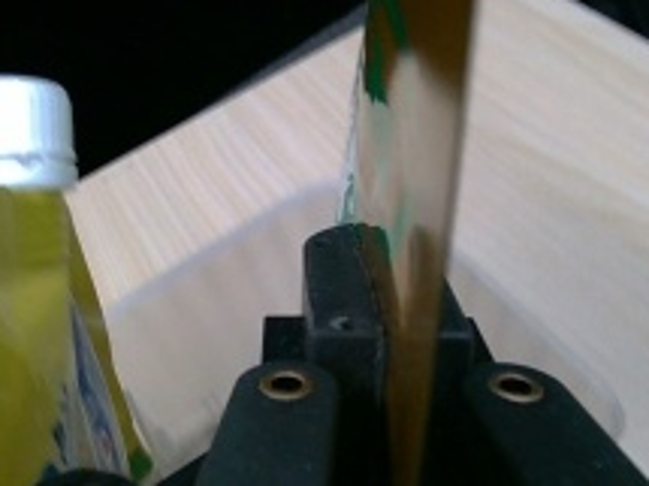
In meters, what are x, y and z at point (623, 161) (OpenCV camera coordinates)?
(0.153, -0.042, 0.341)

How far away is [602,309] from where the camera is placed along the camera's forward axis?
0.296 m

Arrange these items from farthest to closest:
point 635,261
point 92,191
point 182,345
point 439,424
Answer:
1. point 92,191
2. point 635,261
3. point 182,345
4. point 439,424

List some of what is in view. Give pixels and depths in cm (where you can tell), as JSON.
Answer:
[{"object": "packet", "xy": [418, 95]}, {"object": "white cap", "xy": [19, 131], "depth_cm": 12.1}]

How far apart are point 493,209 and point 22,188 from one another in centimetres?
25.8

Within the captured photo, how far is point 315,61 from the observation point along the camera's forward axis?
42.3 centimetres

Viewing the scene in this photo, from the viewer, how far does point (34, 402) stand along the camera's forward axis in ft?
0.282

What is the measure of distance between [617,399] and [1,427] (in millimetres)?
251

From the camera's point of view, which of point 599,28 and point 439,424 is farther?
point 599,28

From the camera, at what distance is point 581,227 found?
1.055ft

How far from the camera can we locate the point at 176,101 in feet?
3.008

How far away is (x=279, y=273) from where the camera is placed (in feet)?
0.839

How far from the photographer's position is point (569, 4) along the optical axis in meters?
0.420

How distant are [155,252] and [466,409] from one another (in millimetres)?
298

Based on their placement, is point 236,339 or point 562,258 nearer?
point 236,339

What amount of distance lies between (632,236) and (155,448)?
0.236 meters

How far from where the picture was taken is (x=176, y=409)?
0.269 meters

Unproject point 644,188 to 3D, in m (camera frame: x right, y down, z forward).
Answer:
(0.158, -0.027, 0.331)
